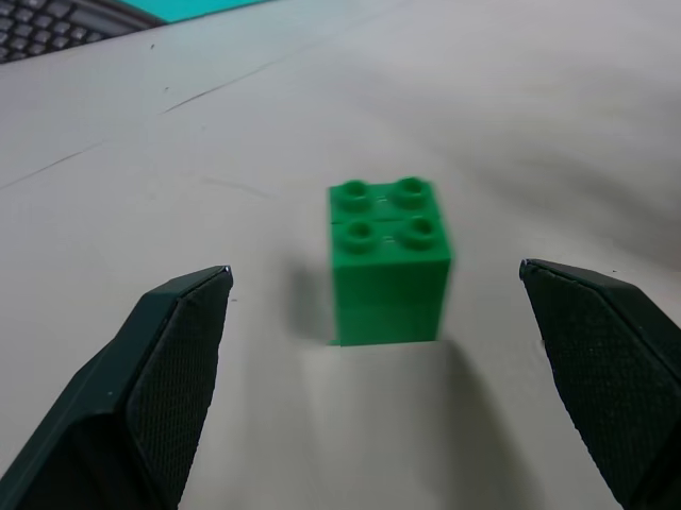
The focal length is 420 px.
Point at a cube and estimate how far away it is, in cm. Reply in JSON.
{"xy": [387, 261], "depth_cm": 10.0}
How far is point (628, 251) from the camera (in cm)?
14.8
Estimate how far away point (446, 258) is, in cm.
10.0
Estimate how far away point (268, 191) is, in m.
0.184
